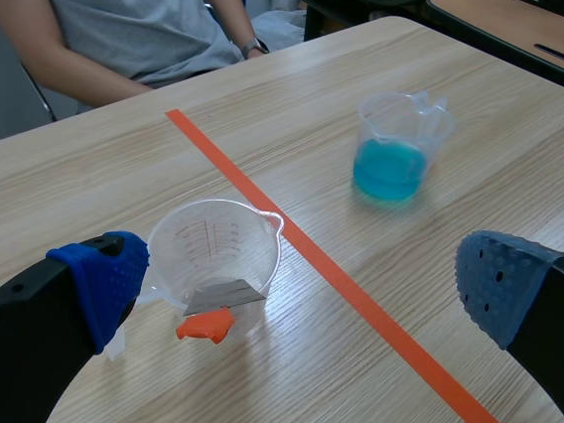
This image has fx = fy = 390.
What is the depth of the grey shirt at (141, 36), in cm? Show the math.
True size: about 33.6 cm
Endpoints: (64, 36), (225, 36)
Size in the image = 225 - 64 = 161 px
Depth = focal length * true size / size in the image = 390 * 33.6 / 161 = 81.4 cm
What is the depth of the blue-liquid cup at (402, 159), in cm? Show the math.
True size: about 11.3 cm
Endpoints: (399, 199), (408, 94)
Size in the image = sqrt((408 - 399)^2 + (199 - 94)^2) = 105 px
Depth = focal length * true size / size in the image = 390 * 11.3 / 105 = 42.0 cm
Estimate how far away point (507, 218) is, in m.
0.42
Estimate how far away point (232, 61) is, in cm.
89.0
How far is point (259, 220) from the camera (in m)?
0.29
